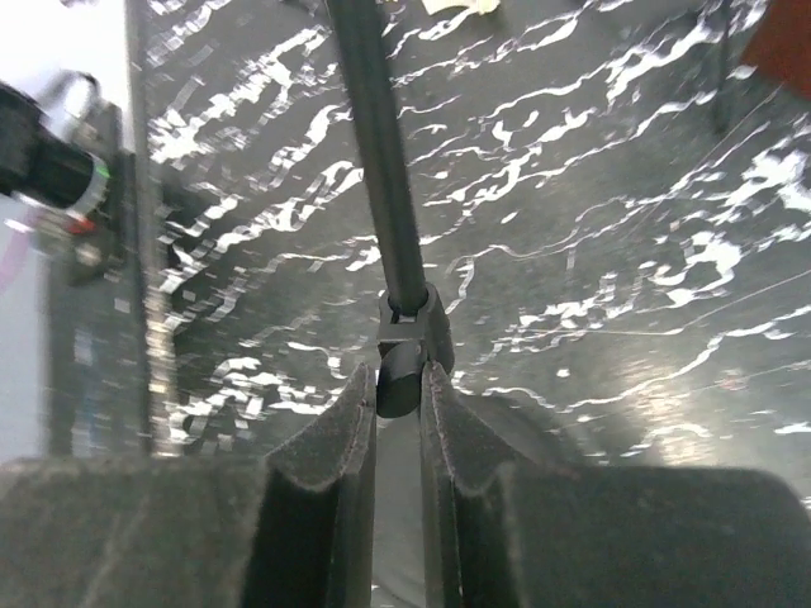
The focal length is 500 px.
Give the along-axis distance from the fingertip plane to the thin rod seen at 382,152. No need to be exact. 2 centimeters forward.
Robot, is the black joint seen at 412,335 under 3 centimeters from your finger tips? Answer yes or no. Yes.
